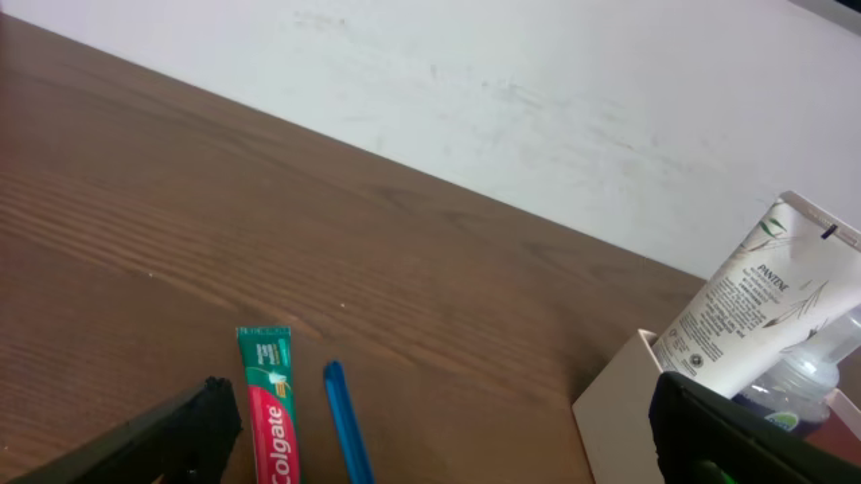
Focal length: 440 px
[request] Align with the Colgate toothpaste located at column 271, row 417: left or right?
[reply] left
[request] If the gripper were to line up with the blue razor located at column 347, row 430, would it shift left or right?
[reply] left
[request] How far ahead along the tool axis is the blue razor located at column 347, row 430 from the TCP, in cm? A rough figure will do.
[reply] around 11 cm
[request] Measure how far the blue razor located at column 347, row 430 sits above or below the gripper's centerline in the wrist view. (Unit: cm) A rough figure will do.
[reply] down: 14 cm
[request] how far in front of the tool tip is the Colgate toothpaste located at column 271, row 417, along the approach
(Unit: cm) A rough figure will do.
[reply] around 10 cm
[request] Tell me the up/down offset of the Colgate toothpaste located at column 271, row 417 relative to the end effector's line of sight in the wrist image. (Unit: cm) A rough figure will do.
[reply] down: 11 cm
